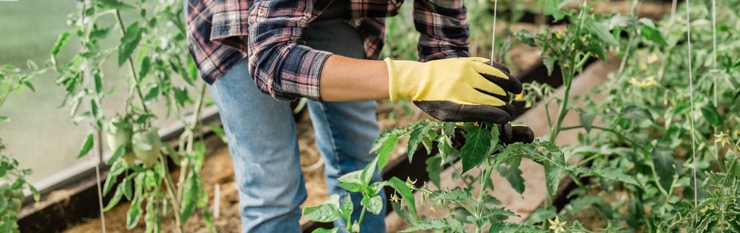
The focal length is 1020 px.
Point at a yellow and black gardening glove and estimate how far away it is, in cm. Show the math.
Pixel: (456, 88)
Opposite edges: (389, 78), (521, 91)
Size in the image = √((521 − 389)² + (91 − 78)²) = 133 px
True size ≈ 20.0 cm
Distance = focal length × true size ÷ size in the image = 1020 × 20.0 ÷ 133 = 153.4 cm
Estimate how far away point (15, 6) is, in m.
2.211
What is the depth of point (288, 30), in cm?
159.6
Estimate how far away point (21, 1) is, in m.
2.227
